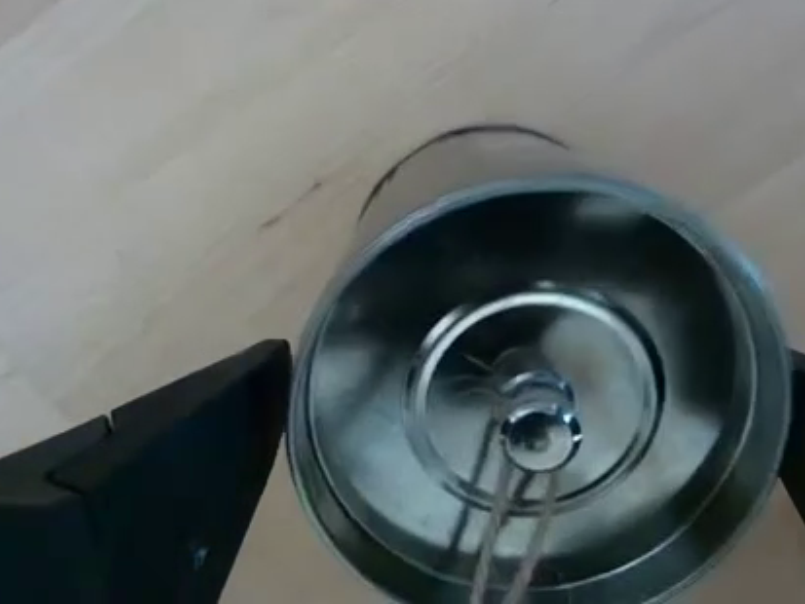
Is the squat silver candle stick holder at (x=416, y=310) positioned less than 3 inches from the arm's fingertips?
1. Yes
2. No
1
